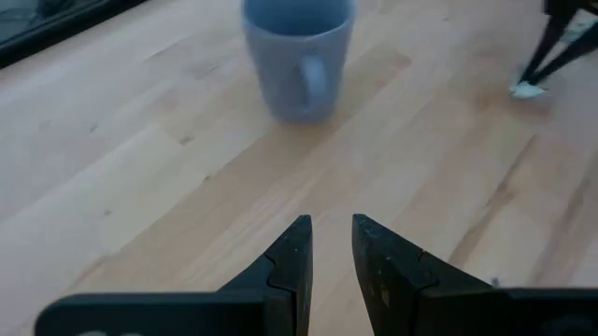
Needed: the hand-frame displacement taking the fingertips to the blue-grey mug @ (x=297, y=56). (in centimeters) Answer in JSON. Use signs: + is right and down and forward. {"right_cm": -1.3, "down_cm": -5.9, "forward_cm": 13.4}
